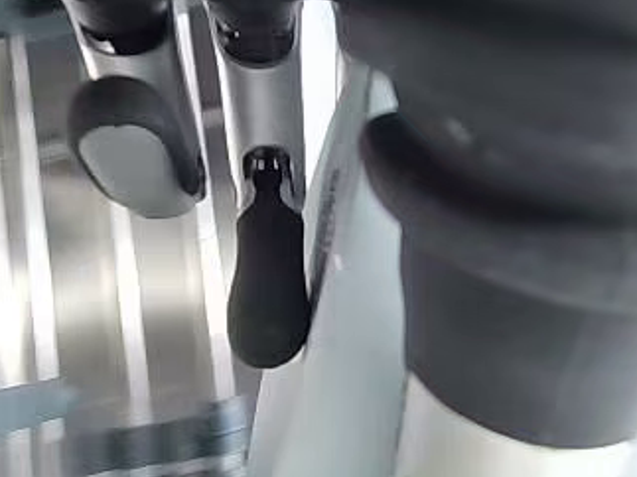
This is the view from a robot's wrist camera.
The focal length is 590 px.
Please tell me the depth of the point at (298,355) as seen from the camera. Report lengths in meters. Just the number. 0.116
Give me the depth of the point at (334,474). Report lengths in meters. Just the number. 0.115
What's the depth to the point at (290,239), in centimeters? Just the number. 12.8
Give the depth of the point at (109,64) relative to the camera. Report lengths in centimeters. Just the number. 11.0
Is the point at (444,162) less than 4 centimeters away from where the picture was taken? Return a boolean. False
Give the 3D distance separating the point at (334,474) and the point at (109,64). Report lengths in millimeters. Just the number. 85
